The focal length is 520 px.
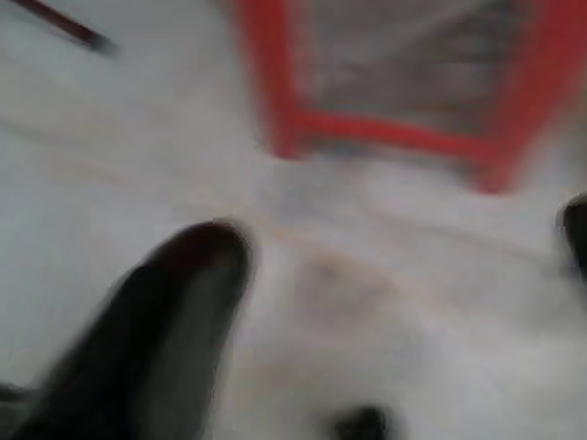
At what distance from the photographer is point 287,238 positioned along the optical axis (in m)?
0.67

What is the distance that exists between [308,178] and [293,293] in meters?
0.15

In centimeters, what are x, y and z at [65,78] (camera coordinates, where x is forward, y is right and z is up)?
(77.0, -32.5, 20.2)

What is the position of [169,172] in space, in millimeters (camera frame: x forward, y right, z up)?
(728, -169, 64)

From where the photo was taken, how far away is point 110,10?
775 mm

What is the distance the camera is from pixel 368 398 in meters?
0.61

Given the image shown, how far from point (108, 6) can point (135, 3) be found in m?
0.04

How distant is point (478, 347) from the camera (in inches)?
23.59

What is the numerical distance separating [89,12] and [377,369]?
0.65 metres

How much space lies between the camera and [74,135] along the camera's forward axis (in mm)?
757

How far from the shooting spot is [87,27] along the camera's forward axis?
775mm

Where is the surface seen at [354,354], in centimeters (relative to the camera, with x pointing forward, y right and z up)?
(62.4, 7.6, -16.7)

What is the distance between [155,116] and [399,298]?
16.58 inches

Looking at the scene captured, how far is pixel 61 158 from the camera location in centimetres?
75.6

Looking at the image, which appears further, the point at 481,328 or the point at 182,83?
the point at 182,83

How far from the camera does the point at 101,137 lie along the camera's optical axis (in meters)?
0.75

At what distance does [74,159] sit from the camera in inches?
29.63

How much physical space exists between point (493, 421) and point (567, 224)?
570 millimetres

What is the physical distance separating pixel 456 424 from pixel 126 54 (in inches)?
26.39
